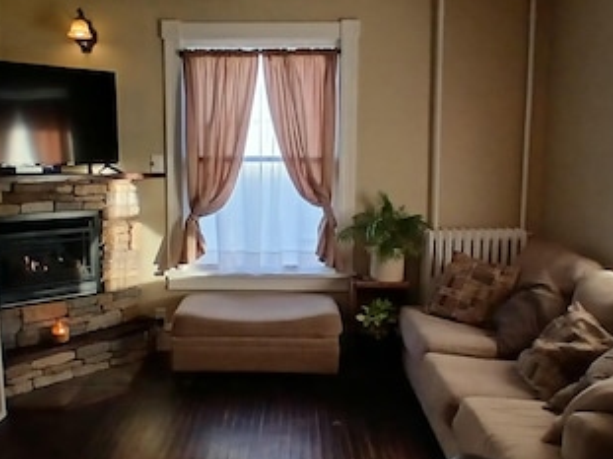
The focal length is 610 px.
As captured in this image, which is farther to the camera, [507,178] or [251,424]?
[507,178]

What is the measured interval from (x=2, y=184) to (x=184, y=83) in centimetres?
137

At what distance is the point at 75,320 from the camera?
385 cm

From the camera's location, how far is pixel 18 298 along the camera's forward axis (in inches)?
143

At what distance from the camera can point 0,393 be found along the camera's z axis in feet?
10.6

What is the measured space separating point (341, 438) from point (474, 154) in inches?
86.6

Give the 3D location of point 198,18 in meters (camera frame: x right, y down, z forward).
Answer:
(-0.74, -1.42, 4.09)

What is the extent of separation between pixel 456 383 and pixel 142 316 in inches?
92.8

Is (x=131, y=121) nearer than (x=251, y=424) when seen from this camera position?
No

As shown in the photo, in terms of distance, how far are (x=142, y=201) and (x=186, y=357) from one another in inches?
47.5

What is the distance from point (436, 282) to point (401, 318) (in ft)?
1.03

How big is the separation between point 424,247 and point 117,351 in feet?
7.10

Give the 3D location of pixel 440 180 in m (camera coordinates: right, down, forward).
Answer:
(0.92, -0.34, 4.29)

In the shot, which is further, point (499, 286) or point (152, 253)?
point (152, 253)

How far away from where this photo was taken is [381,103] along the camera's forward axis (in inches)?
166

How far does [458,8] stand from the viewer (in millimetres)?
4141

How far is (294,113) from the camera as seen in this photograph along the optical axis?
13.8 ft

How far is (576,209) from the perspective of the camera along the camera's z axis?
152 inches

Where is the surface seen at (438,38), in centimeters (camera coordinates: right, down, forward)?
(87, -127, 414)

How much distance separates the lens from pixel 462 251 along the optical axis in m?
4.19

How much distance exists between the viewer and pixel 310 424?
3227 mm
